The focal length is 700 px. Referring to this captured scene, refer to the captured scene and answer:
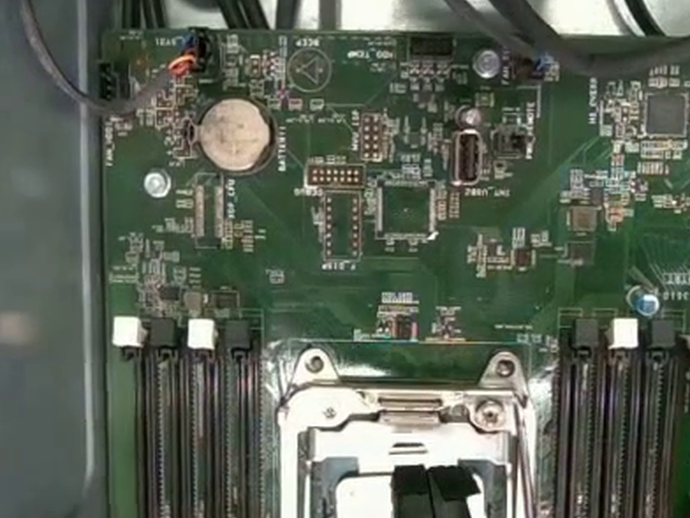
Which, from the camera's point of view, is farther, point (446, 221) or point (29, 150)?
point (446, 221)

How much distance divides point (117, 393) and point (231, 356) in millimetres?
40

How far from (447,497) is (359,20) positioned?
0.139m

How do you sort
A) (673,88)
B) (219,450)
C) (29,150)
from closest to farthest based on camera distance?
(29,150)
(673,88)
(219,450)

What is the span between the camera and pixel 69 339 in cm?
19.6

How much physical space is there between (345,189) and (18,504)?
0.376 feet

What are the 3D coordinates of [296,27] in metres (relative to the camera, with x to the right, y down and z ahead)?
(-0.015, -0.071, 0.213)

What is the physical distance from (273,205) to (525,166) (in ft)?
0.241

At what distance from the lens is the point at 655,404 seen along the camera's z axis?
0.200 meters

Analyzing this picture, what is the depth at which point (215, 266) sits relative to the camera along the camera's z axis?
0.681 ft

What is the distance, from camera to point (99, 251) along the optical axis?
20.9 centimetres

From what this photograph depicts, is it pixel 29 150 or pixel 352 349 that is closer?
pixel 29 150

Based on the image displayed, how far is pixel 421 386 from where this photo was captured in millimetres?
204

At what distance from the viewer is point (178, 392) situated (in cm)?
21.0

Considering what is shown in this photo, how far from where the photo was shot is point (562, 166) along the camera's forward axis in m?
0.197

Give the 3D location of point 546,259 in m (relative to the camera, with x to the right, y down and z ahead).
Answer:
(0.059, 0.000, 0.200)

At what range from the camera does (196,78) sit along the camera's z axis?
0.201m

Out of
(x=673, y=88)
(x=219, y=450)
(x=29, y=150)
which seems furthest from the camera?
(x=219, y=450)

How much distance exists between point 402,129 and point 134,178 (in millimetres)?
79

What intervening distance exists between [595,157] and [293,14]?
0.327ft

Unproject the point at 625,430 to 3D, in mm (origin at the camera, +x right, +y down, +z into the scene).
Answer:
(83, 50, 202)

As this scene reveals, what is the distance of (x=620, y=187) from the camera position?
0.644 ft

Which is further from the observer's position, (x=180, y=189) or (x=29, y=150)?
(x=180, y=189)
